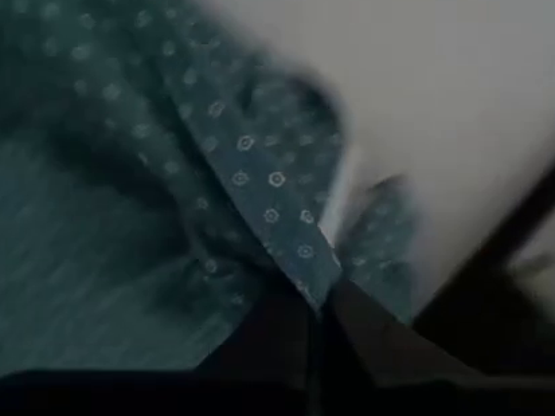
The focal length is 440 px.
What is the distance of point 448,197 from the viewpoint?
0.206 meters

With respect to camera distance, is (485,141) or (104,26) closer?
(104,26)

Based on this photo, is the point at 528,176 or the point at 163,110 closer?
the point at 163,110

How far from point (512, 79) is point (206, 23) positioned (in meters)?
0.137

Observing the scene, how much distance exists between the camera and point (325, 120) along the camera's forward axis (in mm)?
179

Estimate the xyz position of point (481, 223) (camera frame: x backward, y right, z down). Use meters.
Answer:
(-0.215, 0.100, 0.008)

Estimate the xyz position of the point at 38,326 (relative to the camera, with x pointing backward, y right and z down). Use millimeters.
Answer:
(-169, -95, 47)

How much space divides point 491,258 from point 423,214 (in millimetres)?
40

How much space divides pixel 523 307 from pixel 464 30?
0.387 ft

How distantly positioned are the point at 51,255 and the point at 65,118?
0.053m

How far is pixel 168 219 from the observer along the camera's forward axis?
16.9cm

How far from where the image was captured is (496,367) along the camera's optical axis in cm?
18.8

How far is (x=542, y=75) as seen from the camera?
0.198 metres

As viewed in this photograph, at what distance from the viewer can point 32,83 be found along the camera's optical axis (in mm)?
146

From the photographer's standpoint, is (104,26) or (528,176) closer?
(104,26)

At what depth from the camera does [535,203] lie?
0.688ft

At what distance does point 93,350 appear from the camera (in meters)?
0.174

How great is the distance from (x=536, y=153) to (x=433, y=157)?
0.053 meters

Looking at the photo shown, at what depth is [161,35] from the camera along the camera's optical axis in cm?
15.1

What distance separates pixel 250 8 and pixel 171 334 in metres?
0.131

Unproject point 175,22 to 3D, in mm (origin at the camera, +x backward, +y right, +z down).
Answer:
(-153, -36, -66)
